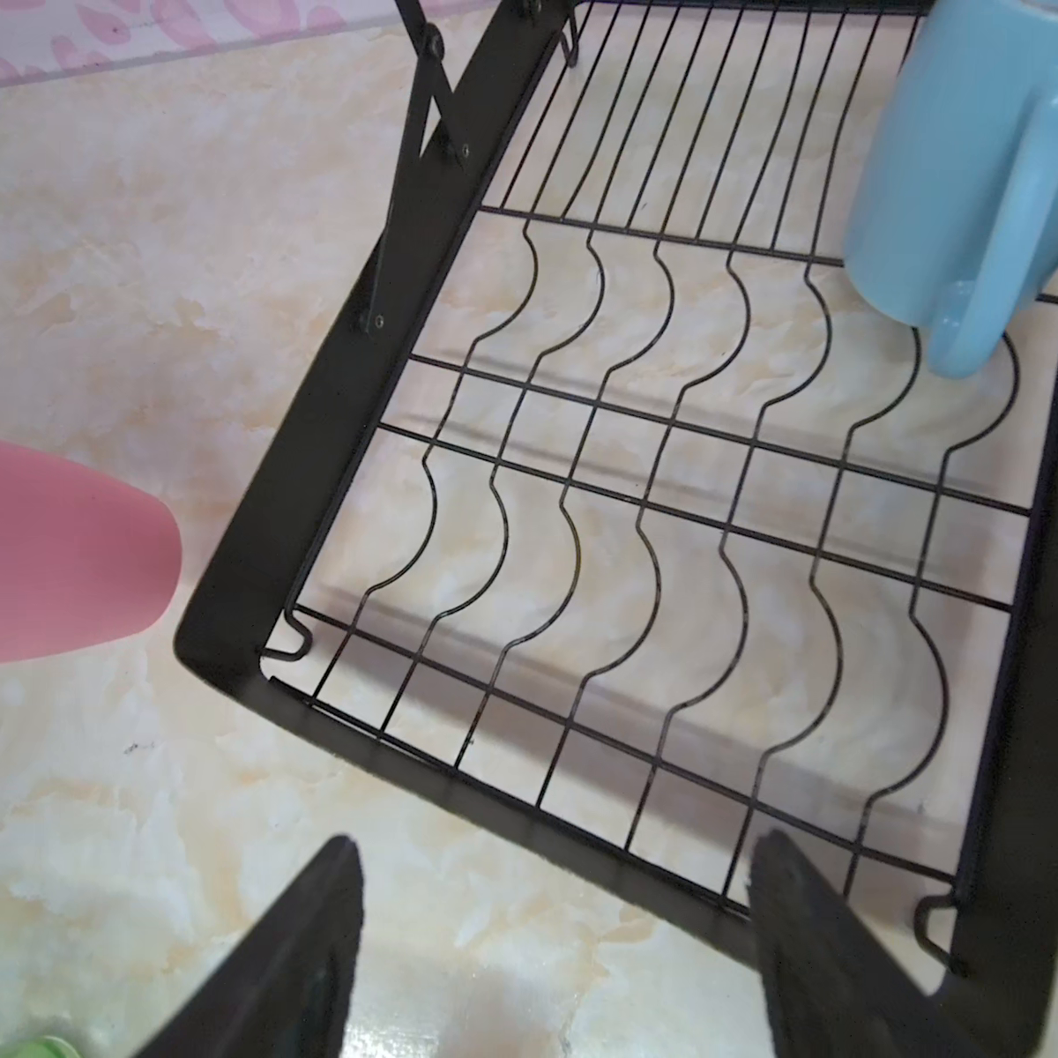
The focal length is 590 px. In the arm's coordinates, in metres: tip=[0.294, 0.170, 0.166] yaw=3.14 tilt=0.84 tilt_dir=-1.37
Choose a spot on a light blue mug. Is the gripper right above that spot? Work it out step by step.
Light blue mug: pixel (1032, 93)
Going straight down, the gripper lands at: (631, 812)
Error right in the picture ≈ 0.130 m
Error up in the picture ≈ 0.182 m
Picture right, in the arm's axes = (cos(yaw), sin(yaw)) = (cos(3.14), sin(3.14)) = (-1.000, 0.002)
Picture up, in the arm's axes = (-sin(yaw), cos(yaw)) = (-0.002, -1.000)
Move = error right × picture right + error up × picture up = 0.130 × (-1.000, 0.002) + 0.182 × (-0.002, -1.000) = (-0.130, -0.182) m
New position = tip + move = (0.294, 0.170) + (-0.130, -0.182) = (0.164, -0.012) m
Length of the move = √((-0.130)² + (-0.182)²) = 0.224 m
Lined up (within 0.02 m)? 0.224 ≥ 0.02, so no
